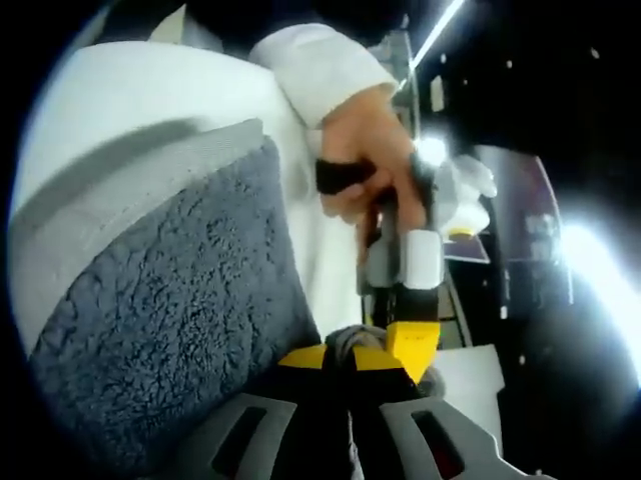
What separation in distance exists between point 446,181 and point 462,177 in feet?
0.073

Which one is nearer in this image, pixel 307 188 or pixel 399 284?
pixel 399 284

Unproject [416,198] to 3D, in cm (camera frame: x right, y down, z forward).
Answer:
(5.5, -3.3, 13.2)

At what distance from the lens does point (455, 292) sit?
12.060 feet

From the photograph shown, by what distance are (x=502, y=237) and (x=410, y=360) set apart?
2.004 feet

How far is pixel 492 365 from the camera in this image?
1.952 m

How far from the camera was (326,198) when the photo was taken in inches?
7.27

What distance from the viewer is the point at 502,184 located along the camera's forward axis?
21.16 inches

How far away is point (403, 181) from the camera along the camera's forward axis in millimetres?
138

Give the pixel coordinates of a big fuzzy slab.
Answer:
[170,320]

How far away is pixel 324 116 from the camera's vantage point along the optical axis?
0.470 ft

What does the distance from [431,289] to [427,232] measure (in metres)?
0.035

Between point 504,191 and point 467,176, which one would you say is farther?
point 504,191

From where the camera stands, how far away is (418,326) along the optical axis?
0.365ft

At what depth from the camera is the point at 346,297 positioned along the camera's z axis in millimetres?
412

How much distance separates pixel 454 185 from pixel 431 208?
0.035 m

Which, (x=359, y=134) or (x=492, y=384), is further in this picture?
(x=492, y=384)

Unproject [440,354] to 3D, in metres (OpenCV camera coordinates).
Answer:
(1.401, 1.408, 2.308)
